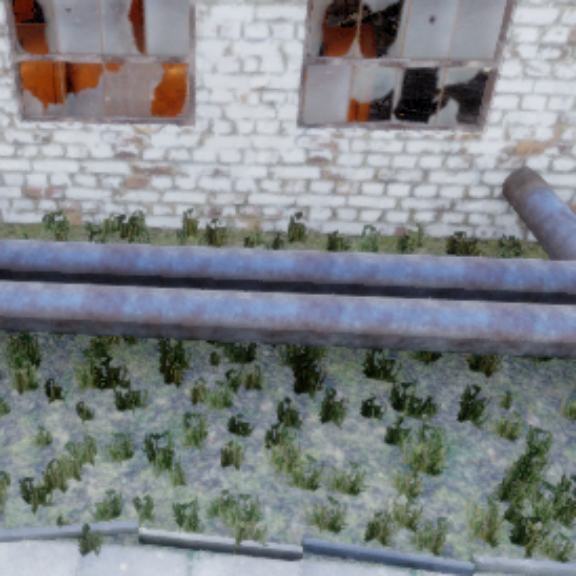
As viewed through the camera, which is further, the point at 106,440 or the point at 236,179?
the point at 236,179

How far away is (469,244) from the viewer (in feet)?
36.5

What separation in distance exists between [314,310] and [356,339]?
561 mm

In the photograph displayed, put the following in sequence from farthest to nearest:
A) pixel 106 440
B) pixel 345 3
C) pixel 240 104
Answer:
pixel 345 3 > pixel 240 104 > pixel 106 440

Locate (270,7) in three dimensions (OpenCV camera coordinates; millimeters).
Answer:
(-321, -4032, 9919)

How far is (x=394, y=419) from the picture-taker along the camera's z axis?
7.93 metres

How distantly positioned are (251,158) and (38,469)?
6.26 m

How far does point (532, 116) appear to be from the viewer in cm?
1100

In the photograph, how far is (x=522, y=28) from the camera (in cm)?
1032

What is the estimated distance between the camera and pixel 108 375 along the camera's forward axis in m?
7.78

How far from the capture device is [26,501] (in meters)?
6.29

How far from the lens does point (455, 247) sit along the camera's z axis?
11240 mm

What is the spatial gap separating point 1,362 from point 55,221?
3465 millimetres

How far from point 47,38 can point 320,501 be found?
10784 millimetres

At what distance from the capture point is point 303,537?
638 cm

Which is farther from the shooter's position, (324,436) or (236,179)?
(236,179)

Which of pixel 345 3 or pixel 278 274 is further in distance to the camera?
pixel 345 3

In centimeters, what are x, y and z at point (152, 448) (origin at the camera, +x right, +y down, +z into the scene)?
(-142, 167, 677)

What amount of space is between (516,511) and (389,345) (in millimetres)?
2024

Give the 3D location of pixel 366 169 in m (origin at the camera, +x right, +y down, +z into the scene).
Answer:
(1.19, -1.90, 11.29)

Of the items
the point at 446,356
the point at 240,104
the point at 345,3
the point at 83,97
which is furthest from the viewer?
the point at 345,3

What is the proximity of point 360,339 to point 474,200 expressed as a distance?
5.08 m

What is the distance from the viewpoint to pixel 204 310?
24.2ft
